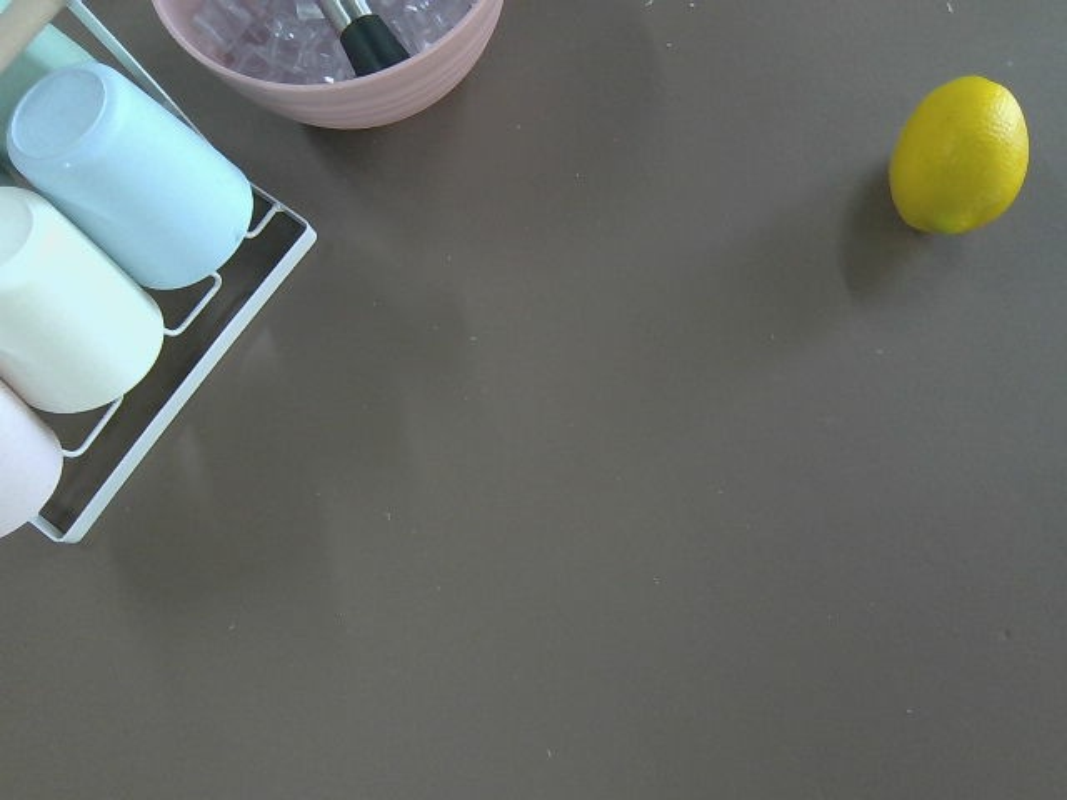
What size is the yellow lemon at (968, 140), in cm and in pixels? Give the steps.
Real size ≈ 8.0 cm
Edges: (932, 231), (991, 82)
Apparent size = √((991 − 932)² + (231 − 82)²) = 160 px
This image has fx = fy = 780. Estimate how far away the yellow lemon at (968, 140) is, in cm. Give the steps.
Depth = focal length × real size ÷ apparent size = 780 × 8.0 ÷ 160 = 39.0 cm
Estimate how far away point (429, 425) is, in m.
0.44
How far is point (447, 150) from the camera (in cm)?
47.3
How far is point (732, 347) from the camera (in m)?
0.44
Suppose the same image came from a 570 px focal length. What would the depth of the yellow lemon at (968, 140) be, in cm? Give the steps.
Depth = focal length × real size ÷ apparent size = 570 × 8.0 ÷ 160 = 28.5 cm
